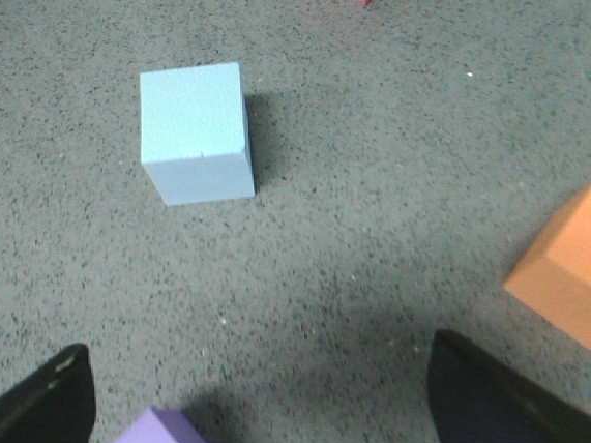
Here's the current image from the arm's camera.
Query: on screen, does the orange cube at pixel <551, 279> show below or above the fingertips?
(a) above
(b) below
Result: (a)
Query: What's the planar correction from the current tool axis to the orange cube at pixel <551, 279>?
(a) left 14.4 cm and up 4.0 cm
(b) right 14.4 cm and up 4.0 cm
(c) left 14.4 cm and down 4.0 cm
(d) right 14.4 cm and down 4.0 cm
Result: (d)
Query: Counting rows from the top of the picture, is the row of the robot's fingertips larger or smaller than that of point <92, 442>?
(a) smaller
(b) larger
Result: (a)
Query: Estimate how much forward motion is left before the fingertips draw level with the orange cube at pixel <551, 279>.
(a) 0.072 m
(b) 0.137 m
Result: (b)
